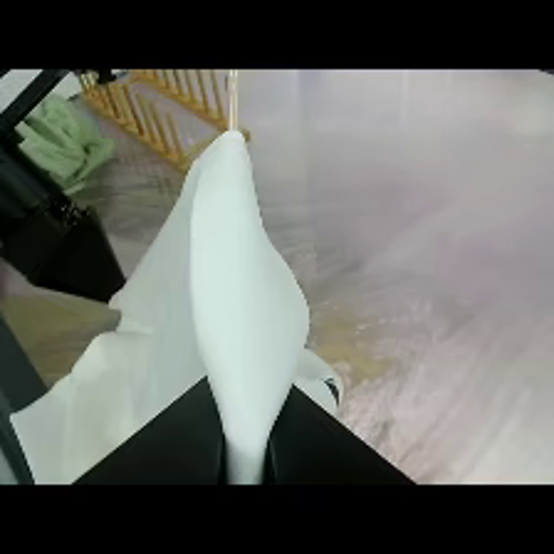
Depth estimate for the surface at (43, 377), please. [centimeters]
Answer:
64.6 cm
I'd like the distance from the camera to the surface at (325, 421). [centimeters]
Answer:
15.9 cm
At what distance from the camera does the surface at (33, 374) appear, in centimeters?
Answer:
64.8 cm
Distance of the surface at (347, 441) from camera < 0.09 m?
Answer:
nope
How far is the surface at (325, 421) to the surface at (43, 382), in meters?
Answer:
0.543 m
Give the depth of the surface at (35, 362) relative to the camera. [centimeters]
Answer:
66.3 cm
